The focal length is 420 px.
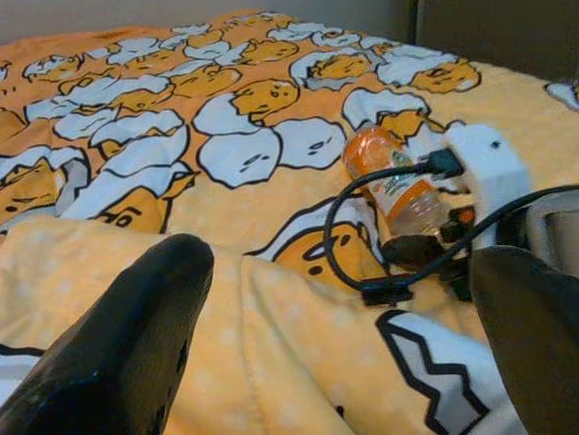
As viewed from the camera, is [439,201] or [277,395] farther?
[439,201]

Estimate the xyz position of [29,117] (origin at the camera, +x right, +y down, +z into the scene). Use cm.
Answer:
(-42.3, -16.4, 68.4)

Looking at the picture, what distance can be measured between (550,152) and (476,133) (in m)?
0.213

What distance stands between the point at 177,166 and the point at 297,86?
0.863 ft

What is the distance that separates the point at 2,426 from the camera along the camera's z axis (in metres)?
0.052

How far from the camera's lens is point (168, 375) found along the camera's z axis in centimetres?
8.2

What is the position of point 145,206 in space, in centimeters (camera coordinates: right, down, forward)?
(-14.6, -1.1, 42.7)

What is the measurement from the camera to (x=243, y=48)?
86.9cm

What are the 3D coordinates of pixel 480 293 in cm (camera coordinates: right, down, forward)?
(4.6, 1.8, 9.7)

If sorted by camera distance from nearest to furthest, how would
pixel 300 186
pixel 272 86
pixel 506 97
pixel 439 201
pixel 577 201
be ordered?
pixel 577 201 → pixel 439 201 → pixel 300 186 → pixel 506 97 → pixel 272 86

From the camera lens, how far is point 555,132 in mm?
455

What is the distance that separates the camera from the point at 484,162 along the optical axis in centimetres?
25.9

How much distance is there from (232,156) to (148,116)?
0.710ft

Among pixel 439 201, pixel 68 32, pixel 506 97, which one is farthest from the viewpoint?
pixel 68 32

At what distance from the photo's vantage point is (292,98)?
61.7 centimetres

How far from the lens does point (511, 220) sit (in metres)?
0.245

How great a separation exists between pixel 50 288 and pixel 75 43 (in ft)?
3.050

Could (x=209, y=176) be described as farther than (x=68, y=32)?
No

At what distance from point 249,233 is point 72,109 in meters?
0.493

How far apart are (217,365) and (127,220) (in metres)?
0.228

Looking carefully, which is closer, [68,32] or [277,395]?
[277,395]

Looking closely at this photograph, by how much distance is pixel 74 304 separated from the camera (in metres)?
0.283

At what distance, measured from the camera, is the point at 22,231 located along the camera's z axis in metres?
0.339
